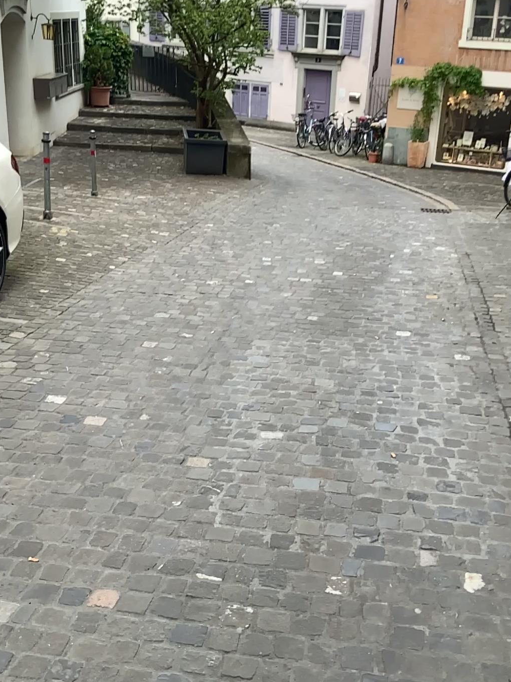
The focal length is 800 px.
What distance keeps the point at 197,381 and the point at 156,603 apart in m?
1.83

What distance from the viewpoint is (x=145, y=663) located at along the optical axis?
2.20 m

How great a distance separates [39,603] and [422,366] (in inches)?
103

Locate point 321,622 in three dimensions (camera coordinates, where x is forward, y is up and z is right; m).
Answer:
(2.39, -0.83, 0.20)

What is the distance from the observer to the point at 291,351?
4.60m

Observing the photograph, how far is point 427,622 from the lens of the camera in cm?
239

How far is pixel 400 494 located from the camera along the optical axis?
123 inches

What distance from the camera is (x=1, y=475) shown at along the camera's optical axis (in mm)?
3178

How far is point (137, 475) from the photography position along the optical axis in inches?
126

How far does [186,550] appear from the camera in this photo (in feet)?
8.92

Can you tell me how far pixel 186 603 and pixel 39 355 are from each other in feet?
7.53

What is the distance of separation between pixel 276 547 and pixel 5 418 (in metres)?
1.55

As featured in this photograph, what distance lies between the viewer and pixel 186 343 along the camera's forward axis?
15.3 ft

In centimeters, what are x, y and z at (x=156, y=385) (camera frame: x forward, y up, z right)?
(412, -23, -51)

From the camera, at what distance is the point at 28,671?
215cm

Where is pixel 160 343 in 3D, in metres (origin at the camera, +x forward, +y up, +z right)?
(4.65, -0.02, -0.55)
